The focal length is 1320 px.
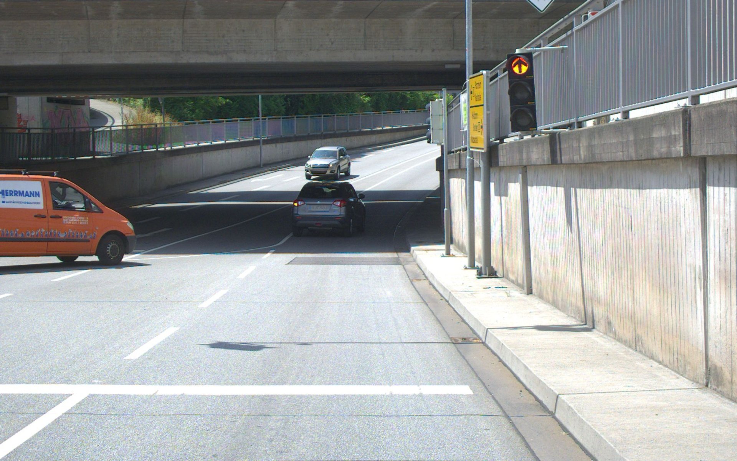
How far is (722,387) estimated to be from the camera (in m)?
9.08

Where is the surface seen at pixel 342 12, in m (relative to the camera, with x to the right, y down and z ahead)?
(-0.63, -5.74, 35.65)

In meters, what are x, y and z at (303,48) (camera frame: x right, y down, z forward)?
(-1.72, -4.86, 36.20)

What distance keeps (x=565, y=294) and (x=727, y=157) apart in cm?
807

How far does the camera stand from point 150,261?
92.6ft

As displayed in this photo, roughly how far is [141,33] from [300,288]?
16084 mm

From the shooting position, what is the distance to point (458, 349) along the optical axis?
1335 cm

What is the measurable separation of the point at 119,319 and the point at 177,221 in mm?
27874

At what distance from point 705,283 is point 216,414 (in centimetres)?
359

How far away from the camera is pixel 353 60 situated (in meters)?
37.9

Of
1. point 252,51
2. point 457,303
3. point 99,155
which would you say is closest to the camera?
point 457,303

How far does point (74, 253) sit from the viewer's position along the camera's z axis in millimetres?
26685

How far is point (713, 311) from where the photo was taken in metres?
9.22

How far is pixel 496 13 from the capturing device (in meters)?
36.5

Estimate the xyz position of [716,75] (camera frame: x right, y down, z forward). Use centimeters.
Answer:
(249, -106, 934)

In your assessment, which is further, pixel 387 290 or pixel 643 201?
pixel 387 290

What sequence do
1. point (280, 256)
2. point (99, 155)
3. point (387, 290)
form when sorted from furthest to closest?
1. point (99, 155)
2. point (280, 256)
3. point (387, 290)

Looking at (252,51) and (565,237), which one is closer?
(565,237)

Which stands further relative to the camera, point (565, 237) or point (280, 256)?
point (280, 256)

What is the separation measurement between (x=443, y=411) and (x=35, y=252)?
1807cm

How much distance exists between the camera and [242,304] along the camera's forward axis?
60.2 ft

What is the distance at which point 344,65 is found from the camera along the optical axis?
41.2 meters

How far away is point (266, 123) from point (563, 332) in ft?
218
